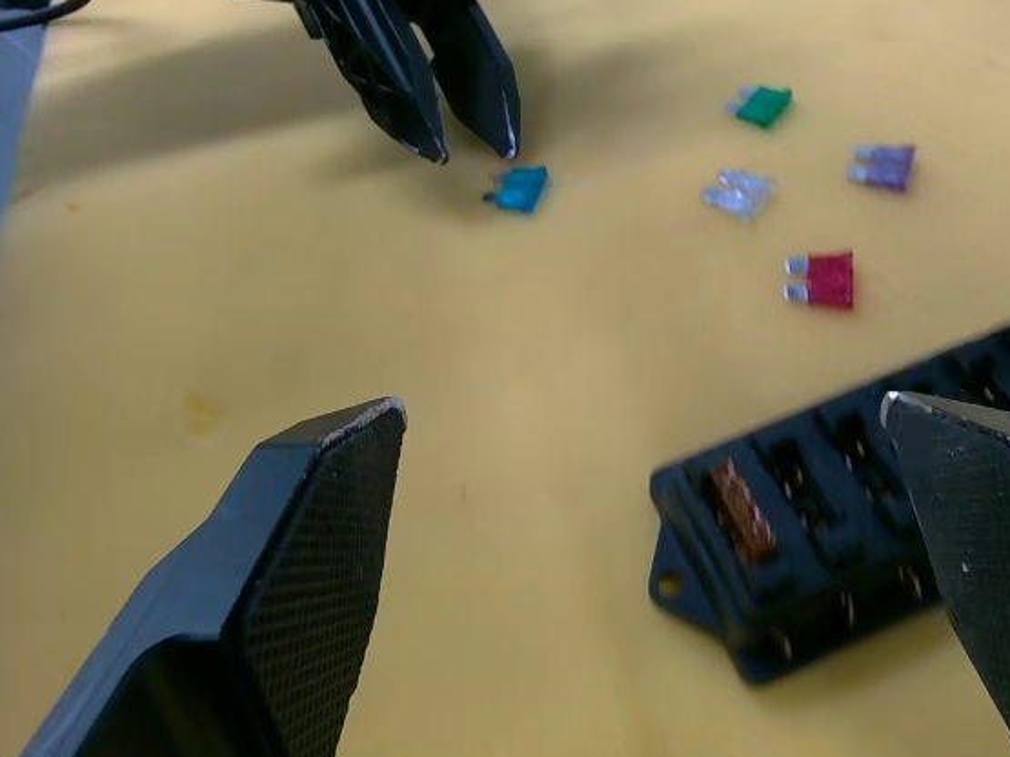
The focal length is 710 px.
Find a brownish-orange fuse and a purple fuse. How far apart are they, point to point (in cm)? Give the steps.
Brownish-orange fuse: pixel (754, 539), depth ≈ 12.9 cm
Purple fuse: pixel (879, 166), depth ≈ 22.8 cm
Difference in the image plane ≈ 11.5 cm
Depth difference = 22.8 - 12.9 = 9.9 cm
Total distance = sqrt(difference in the image plane^2 + depth difference^2) = sqrt(11.5^2 + 9.9^2) = 15.2 cm
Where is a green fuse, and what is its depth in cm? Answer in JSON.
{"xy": [761, 106], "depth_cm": 25.1}
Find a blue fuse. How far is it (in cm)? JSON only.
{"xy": [519, 188], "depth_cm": 24.0}
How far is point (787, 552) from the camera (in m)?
0.132
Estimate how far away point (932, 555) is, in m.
0.094
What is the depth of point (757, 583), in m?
0.126
